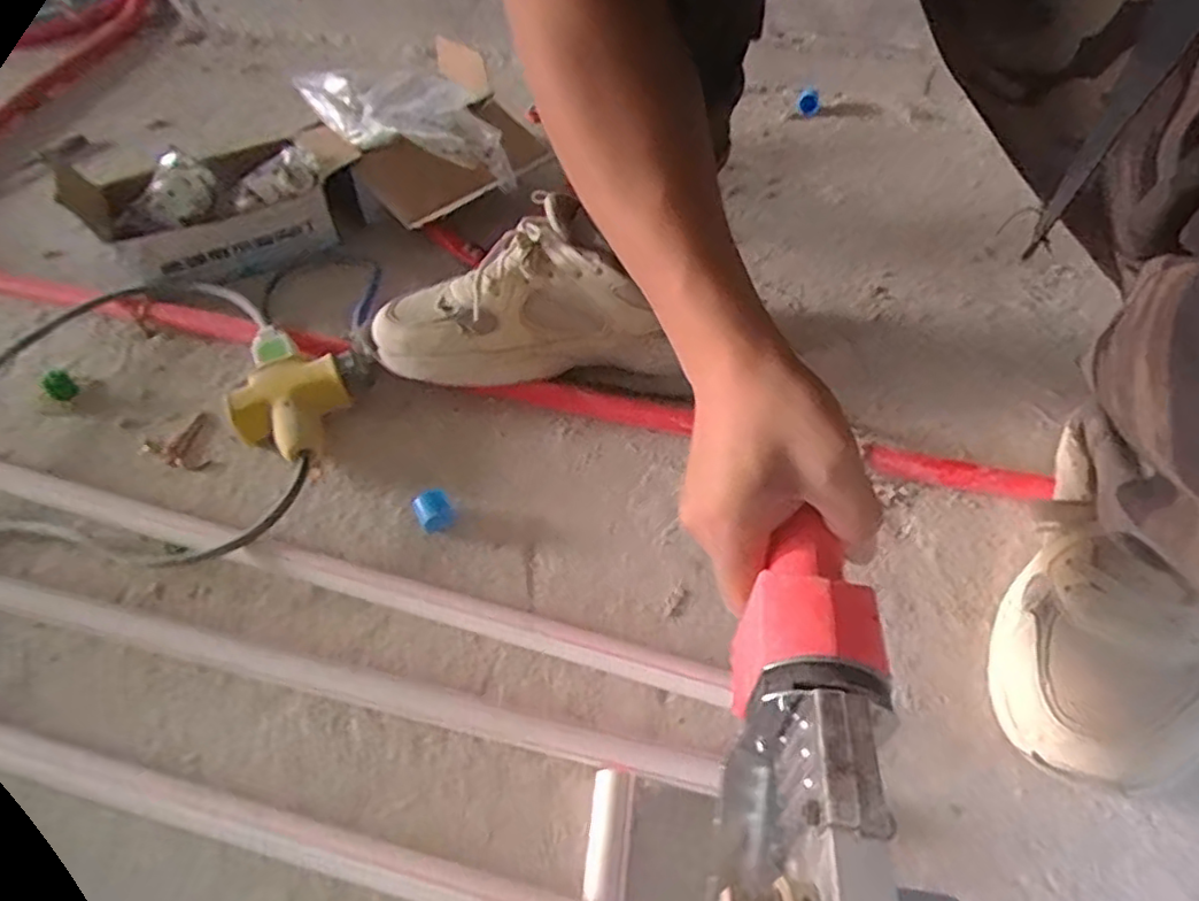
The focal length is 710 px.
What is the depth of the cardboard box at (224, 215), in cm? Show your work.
Endpoints: (53, 195), (359, 156)
True size ≈ 29.0 cm
Apparent size = sqrt((359 - 53)^2 + (195 - 156)^2) = 308 px
Distance from the camera = focal length * true size / apparent size = 710 * 29.0 / 308 = 66.9 cm
